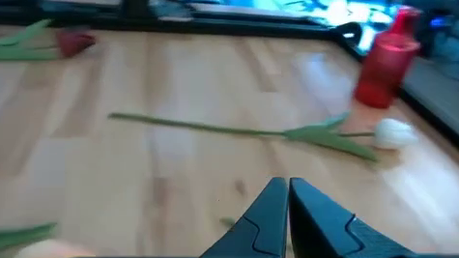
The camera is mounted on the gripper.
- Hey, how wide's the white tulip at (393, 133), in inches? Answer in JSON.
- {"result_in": 1.2}
